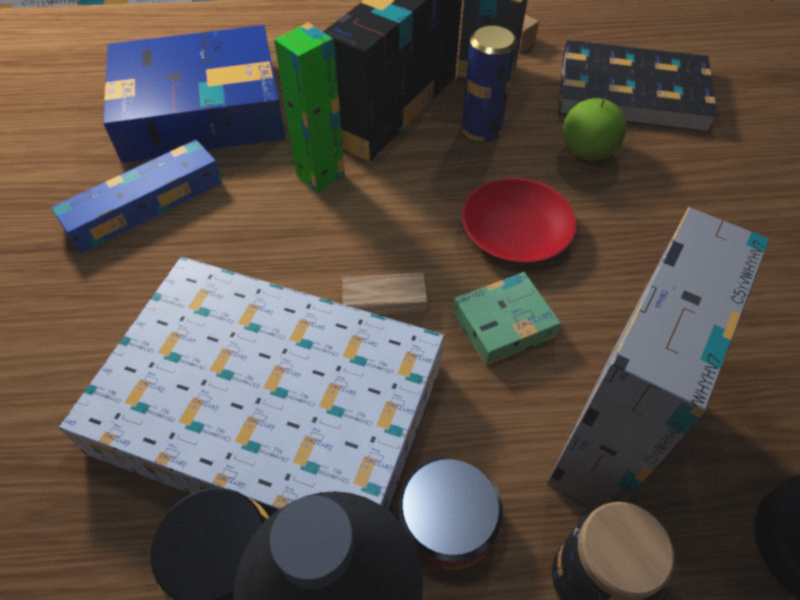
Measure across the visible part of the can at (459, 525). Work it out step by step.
Physical size ≈ 8.7 cm
Opposite edges: (425, 462), (478, 560)
Size in pixels = √((478 - 425)² + (560 - 462)²) = 111 px
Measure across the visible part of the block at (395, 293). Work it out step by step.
Physical size ≈ 8.4 cm
Opposite edges: (343, 296), (425, 292)
Size in pixels = √((425 - 343)² + (296 - 292)²) = 82 px
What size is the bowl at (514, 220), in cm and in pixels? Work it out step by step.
Physical size ≈ 12.7 cm
Opposite edges: (462, 220), (575, 220)
Size in pixels = 575 - 462 = 113 px
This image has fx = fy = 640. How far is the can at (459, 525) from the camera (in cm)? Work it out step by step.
Depth = focal length × physical size / size in pixels = 640 × 8.7 / 111 = 50.2 cm
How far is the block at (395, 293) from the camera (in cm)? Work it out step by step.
Depth = focal length × physical size / size in pixels = 640 × 8.4 / 82 = 65.6 cm
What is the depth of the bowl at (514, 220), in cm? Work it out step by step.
Depth = focal length × physical size / size in pixels = 640 × 12.7 / 113 = 71.9 cm
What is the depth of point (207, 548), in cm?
43.3
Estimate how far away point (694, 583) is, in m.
0.520
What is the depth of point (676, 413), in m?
0.398
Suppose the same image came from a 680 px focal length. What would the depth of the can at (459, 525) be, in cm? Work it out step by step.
Depth = focal length × physical size / size in pixels = 680 × 8.7 / 111 = 53.3 cm
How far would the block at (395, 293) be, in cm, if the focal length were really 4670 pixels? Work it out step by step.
Depth = focal length × physical size / size in pixels = 4670 × 8.4 / 82 = 478.4 cm
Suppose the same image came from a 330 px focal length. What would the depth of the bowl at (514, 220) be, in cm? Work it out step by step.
Depth = focal length × physical size / size in pixels = 330 × 12.7 / 113 = 37.1 cm
